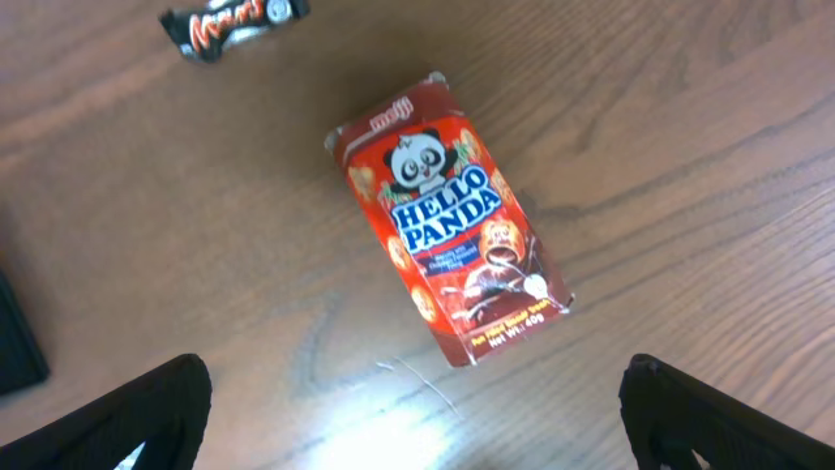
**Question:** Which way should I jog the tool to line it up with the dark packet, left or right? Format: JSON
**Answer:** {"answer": "left"}

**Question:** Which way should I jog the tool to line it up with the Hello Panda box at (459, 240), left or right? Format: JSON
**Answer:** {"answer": "right"}

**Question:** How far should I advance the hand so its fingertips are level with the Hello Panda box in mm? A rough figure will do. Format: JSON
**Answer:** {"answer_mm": 124}

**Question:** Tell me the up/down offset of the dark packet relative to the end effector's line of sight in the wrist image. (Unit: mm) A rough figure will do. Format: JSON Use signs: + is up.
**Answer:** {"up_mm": 78}

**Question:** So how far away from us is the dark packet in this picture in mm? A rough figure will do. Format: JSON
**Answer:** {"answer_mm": 249}

